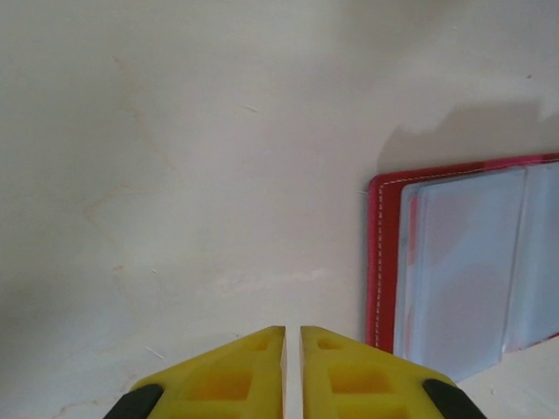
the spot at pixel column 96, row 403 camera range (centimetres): 10.8
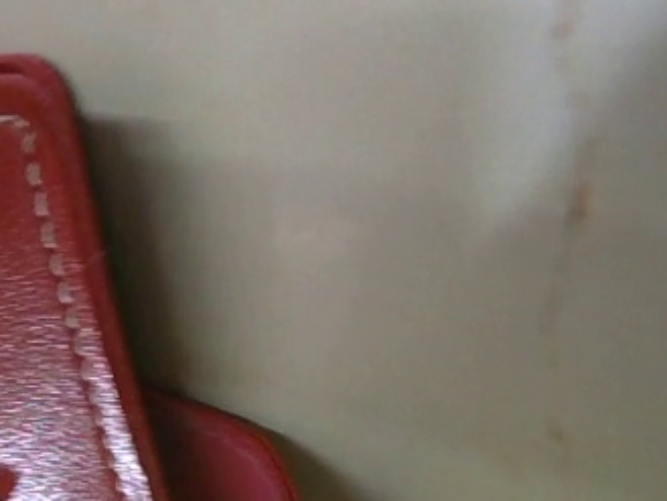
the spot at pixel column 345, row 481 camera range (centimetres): 9.0
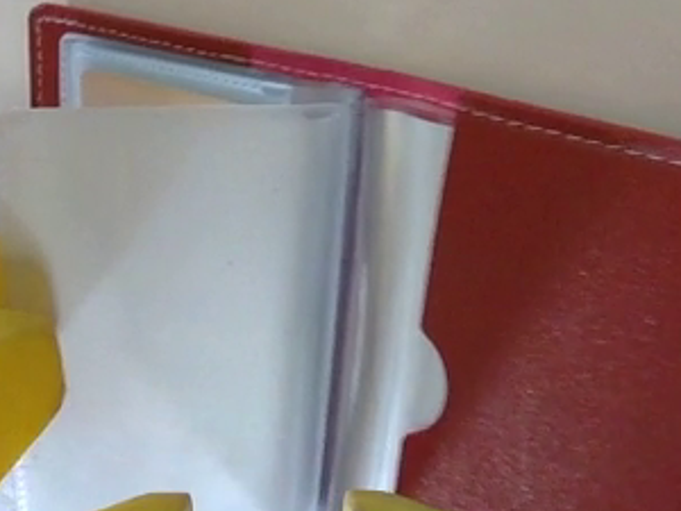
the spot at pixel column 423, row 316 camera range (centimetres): 15.3
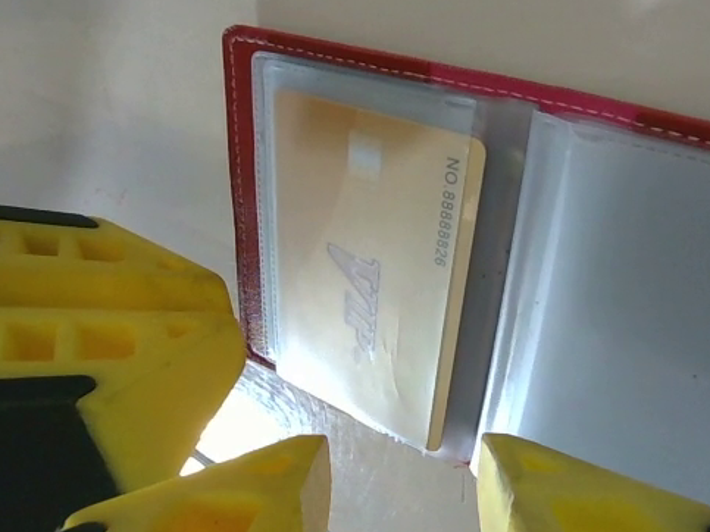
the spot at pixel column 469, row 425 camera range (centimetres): 13.9
